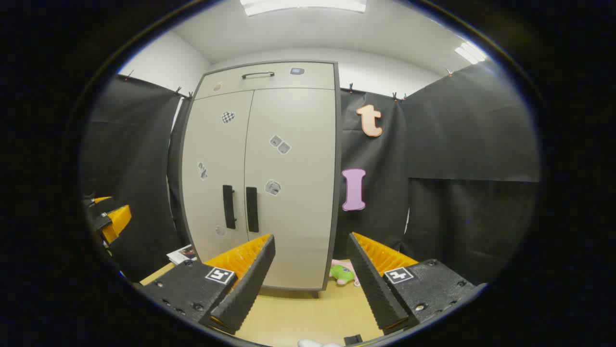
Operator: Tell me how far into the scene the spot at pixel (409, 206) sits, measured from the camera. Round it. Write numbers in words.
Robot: One hundred one centimetres.
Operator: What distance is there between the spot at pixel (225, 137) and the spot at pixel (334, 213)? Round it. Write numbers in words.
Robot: Forty-two centimetres.
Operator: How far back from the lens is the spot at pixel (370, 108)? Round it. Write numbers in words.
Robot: One hundred three centimetres.
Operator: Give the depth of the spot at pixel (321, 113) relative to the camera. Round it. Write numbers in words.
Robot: Forty-two centimetres.
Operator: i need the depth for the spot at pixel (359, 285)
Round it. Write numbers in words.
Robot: Sixty-five centimetres.
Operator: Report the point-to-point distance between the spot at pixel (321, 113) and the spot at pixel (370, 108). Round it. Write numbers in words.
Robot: Eighty-six centimetres.
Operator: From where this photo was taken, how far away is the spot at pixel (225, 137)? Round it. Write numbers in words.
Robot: Forty-one centimetres.
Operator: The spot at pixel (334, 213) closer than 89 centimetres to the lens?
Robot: Yes.
